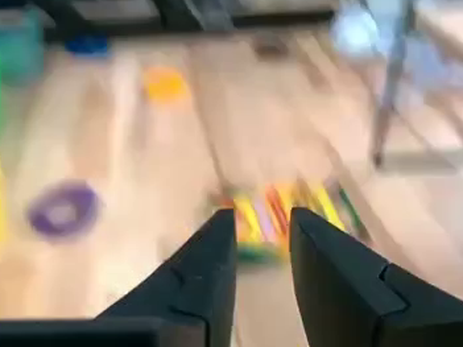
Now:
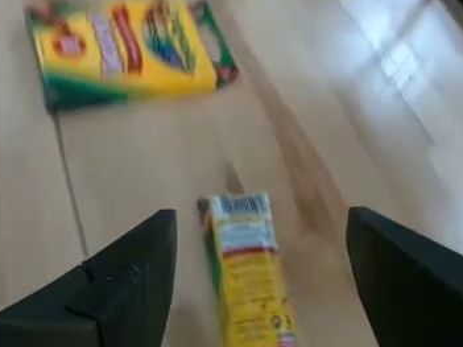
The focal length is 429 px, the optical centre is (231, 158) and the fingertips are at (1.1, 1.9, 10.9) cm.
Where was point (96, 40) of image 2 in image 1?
[255, 213]
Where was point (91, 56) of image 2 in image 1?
[251, 224]
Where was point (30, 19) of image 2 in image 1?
[209, 199]
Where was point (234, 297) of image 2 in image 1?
out of view
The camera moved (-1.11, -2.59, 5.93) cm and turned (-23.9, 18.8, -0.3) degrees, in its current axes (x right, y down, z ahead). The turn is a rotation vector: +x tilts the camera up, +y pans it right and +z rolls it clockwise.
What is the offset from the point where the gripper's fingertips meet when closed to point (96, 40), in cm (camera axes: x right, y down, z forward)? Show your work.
Match in image 1: (255, 213)
Lens distortion: small
Without the rotation = (255, 213) rotated by (23.9, -18.8, 0.3) degrees = (107, 27)
Disparity in y = 27 - 40 = -13 px
Pixels from centre = 27 - 158 = -131 px
Depth = (focal length * move down - pixels from centre * move ahead) / disparity = (429 * (-2.59) - (-131) * 5.93) / (-13) = (-1111.11 - (-776.83)) / (-13) = -334.28 / (-13) = 25.7 cm
Right of the camera = (x - centre x) * depth / focal length = (96 - 231) * 25.7 / 429 = -8.1 cm
Down from the camera = (y - centre y) * depth / focal length = (40 - 158) * 25.7 / 429 = -7.1 cm
From the fingertips = (right, down, depth) - fingertips = (-8.1, -7.1, 25.7) - (1.1, 1.9, 10.9) = (-9.2, -9.0, 14.8) cm
If I closed now, would that point be between the fingertips? no
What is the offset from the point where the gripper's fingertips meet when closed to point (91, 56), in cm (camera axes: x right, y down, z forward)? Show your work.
Match in image 1: (251, 224)
Lens distortion: small
Without the rotation = (251, 224) rotated by (23.9, -18.8, 0.3) degrees = (104, 39)
Disparity in y = 39 - 56 = -17 px
Pixels from centre = 39 - 158 = -119 px
Depth = (focal length * move down - pixels from centre * move ahead) / disparity = (429 * (-2.59) - (-119) * 5.93) / (-17) = (-1111.11 - (-705.67)) / (-17) = -405.44 / (-17) = 23.8 cm
Right of the camera = (x - centre x) * depth / focal length = (91 - 231) * 23.8 / 429 = -7.8 cm
Down from the camera = (y - centre y) * depth / focal length = (56 - 158) * 23.8 / 429 = -5.7 cm
From the fingertips = (right, down, depth) - fingertips = (-7.8, -5.7, 23.8) - (1.1, 1.9, 10.9) = (-8.9, -7.6, 12.9) cm
If I closed now, would that point be between the fingertips? no
